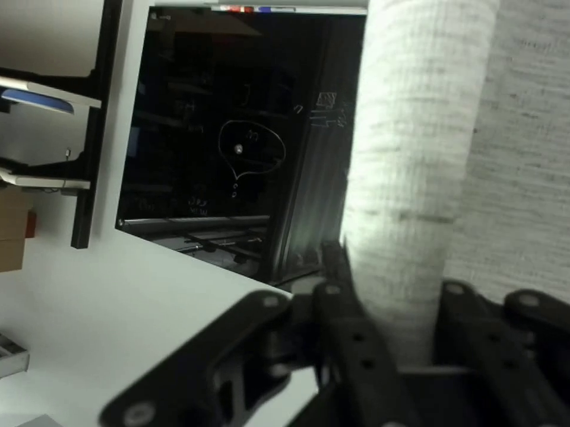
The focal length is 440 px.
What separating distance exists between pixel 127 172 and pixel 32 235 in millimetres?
556

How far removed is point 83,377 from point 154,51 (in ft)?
4.60

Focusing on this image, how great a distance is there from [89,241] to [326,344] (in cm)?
188.7

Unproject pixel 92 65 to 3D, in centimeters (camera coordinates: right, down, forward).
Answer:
(-73.9, -57.0, 167.9)

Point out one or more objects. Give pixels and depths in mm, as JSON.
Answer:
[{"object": "dark board", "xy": [222, 77], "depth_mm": 1560}]

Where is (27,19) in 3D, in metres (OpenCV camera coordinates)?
(-1.060, -0.802, 1.798)

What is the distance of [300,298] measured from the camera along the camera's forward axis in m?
0.13

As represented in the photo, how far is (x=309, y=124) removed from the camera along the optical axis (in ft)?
4.70

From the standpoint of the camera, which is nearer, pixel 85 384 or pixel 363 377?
pixel 363 377

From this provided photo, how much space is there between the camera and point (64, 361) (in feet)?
6.30

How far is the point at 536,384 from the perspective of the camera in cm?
8.2

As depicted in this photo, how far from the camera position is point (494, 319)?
0.10m

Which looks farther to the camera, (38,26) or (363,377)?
(38,26)

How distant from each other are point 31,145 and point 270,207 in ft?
3.55

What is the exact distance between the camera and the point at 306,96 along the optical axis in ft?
4.67

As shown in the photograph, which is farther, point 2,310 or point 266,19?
point 2,310

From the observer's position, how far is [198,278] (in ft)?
5.32

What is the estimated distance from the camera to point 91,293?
1824mm
